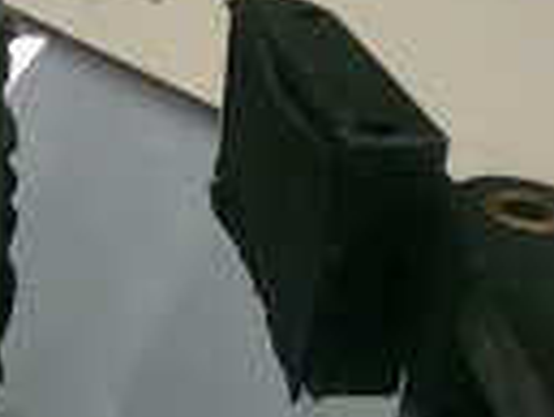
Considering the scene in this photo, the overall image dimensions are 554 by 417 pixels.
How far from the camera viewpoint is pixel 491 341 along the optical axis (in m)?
0.073

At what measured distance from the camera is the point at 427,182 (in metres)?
0.085

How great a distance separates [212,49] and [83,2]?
0.028 m

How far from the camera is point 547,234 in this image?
0.081m

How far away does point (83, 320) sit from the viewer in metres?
0.152

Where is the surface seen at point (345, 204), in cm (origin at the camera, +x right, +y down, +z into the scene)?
(0.5, -0.1, 8.4)

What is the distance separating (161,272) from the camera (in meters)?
0.160

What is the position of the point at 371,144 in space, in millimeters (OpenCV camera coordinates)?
(7, -6, 82)

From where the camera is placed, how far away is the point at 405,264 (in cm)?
8.8

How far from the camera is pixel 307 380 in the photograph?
9.3 centimetres

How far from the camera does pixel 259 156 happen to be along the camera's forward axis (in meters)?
0.101

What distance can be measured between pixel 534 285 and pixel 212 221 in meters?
0.098

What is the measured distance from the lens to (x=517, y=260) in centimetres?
7.7

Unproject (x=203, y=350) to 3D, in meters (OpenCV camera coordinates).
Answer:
(-0.012, 0.023, 0.155)
